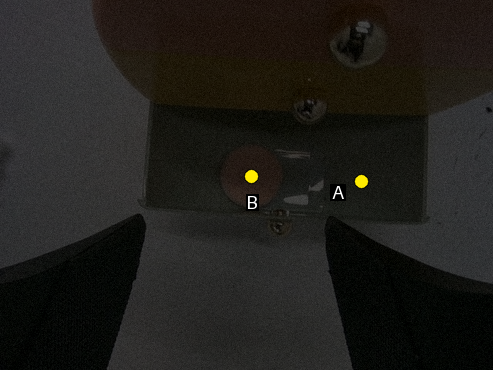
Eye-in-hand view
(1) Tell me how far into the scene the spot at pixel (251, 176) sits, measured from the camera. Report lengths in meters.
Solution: 0.283 meters.
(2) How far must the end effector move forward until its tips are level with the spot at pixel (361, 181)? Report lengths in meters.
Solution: 0.104 meters.
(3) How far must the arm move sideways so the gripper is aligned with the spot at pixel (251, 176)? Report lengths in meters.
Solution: Right: 0.010 meters.
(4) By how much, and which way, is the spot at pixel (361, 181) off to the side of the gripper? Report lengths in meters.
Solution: Right: 0.113 meters.
